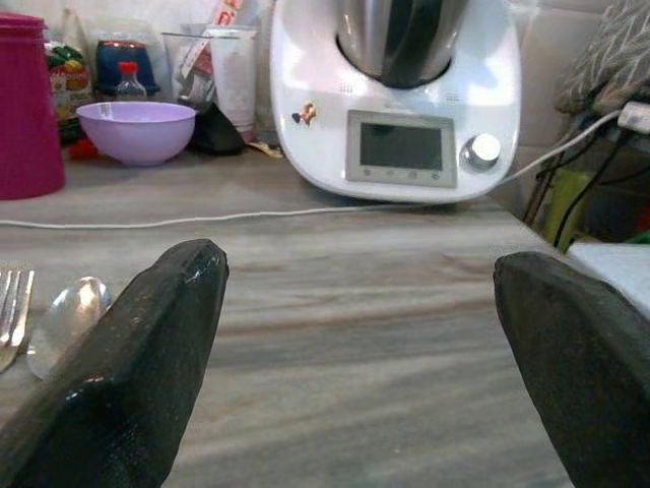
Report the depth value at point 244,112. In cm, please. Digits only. 62.4
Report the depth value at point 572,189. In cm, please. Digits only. 68.1
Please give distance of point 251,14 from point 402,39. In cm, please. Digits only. 30.3
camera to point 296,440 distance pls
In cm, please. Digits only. 18.9
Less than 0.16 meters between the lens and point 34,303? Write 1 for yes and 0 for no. 0
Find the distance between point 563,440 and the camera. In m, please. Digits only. 0.074
